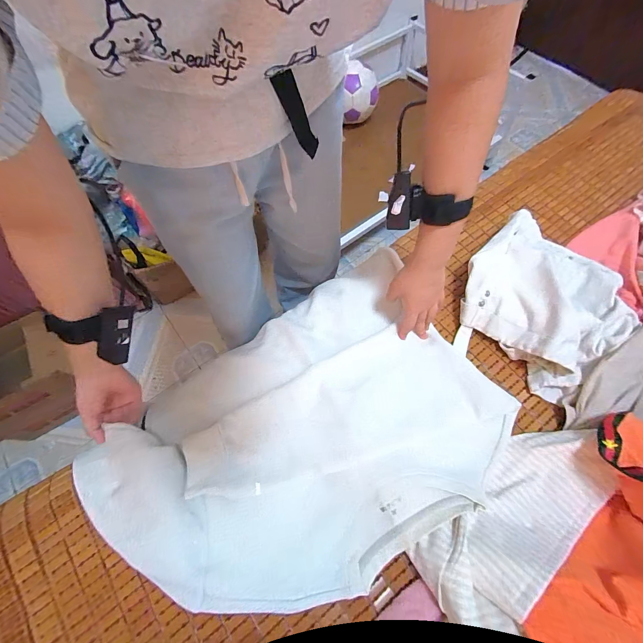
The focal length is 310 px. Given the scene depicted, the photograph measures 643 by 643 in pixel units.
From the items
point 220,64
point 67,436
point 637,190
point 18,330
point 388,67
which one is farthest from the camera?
point 388,67

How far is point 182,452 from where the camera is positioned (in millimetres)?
443

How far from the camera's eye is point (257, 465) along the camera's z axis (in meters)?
0.443

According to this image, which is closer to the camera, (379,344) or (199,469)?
(199,469)

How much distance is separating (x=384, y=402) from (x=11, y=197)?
1.562 ft

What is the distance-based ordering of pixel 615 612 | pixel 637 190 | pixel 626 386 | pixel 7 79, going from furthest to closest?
1. pixel 637 190
2. pixel 626 386
3. pixel 615 612
4. pixel 7 79

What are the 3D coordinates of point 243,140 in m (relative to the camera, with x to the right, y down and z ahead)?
(-0.091, -0.211, 0.361)

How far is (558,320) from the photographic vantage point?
471 millimetres

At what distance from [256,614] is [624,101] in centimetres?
137.8

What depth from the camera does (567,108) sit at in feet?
5.108

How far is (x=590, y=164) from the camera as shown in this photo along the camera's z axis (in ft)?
2.389

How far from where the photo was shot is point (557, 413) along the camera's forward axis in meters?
0.484

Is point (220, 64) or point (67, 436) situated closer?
point (220, 64)

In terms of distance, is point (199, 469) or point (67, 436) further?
point (67, 436)

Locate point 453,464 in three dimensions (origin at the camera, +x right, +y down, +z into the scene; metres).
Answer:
(0.184, 0.199, 0.431)

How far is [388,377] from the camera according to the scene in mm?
496

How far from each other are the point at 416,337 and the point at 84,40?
0.503 meters

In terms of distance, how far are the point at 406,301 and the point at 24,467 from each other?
4.012 feet

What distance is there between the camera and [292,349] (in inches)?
20.53

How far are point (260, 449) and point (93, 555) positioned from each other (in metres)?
0.256

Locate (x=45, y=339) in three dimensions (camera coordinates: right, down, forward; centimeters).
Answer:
(-74.7, 4.8, 83.6)

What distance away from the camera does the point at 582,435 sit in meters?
0.425

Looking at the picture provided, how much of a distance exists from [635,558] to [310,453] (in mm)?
393
